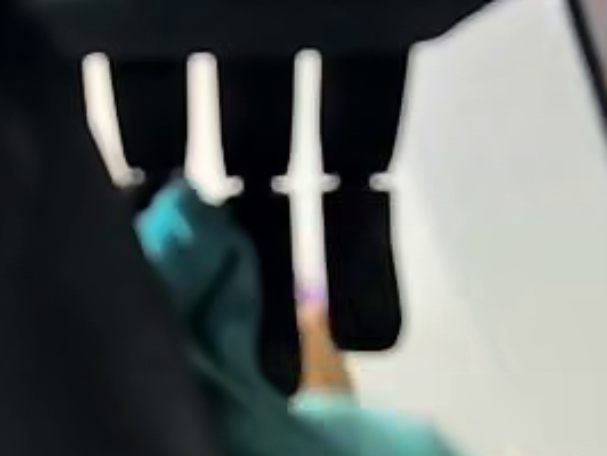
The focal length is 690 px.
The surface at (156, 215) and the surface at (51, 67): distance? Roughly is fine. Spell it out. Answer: three inches
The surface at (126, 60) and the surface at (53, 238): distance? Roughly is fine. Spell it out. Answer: three inches
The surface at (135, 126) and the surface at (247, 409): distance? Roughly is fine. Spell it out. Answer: two inches
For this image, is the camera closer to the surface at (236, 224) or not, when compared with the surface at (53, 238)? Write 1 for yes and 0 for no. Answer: 0
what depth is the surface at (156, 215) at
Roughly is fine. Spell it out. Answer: five inches
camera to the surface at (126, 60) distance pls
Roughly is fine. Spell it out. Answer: five inches
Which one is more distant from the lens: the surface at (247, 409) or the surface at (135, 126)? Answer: the surface at (135, 126)
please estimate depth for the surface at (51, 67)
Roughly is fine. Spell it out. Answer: two inches
